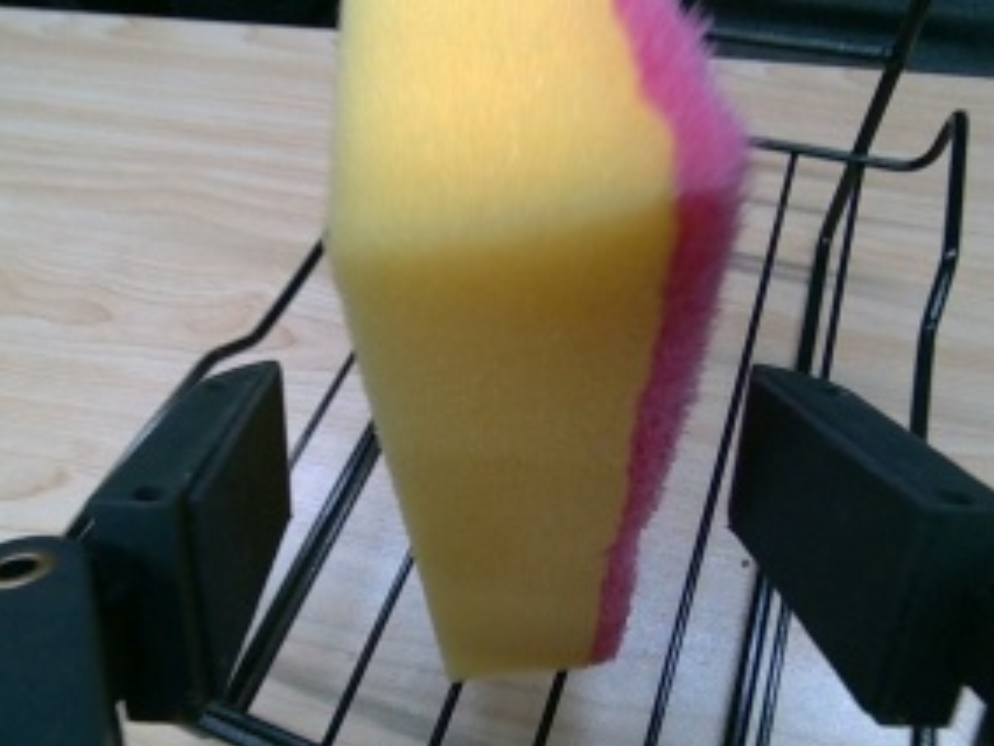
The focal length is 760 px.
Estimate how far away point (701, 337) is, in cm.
6.3
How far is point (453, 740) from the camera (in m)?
0.164
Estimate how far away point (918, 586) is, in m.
0.068
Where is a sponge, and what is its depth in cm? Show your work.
Location: (540, 138)
Opposite edges: (348, 325), (708, 325)
Span in the image = 708 - 348 = 360 px
Real span ≈ 2.9 cm
Distance = focal length * real span / span in the image = 760 * 2.9 / 360 = 6.1 cm
